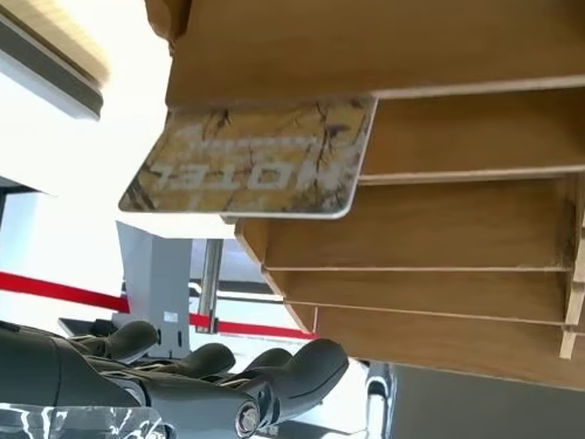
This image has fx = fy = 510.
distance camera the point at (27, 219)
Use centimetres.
339.4 cm from the camera.

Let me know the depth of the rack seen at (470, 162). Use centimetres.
The depth is 13.0 cm.

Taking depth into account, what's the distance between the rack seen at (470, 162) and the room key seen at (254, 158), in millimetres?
Somewhere around 55 mm.

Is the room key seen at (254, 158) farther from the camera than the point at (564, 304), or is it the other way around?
The point at (564, 304), by depth.

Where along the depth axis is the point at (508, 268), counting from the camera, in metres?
0.160 m.

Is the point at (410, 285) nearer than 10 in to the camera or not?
yes

